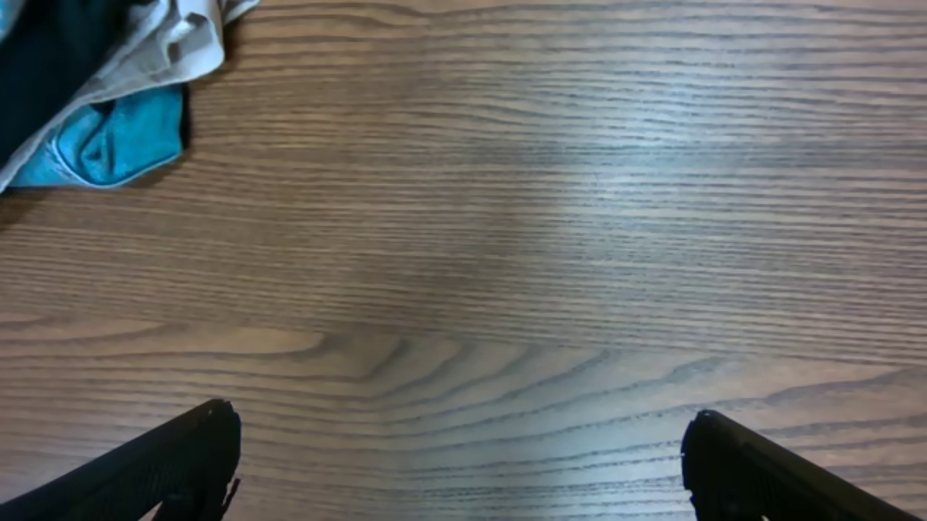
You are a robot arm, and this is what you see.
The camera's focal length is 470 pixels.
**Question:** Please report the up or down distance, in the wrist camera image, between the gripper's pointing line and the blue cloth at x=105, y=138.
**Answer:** 3 centimetres up.

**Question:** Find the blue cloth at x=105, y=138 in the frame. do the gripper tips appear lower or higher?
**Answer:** Lower.

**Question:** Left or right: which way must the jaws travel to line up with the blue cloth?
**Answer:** Left.

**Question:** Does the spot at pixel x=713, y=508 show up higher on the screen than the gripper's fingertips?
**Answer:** No.

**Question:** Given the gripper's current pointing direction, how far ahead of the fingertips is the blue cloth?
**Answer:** 14 centimetres.

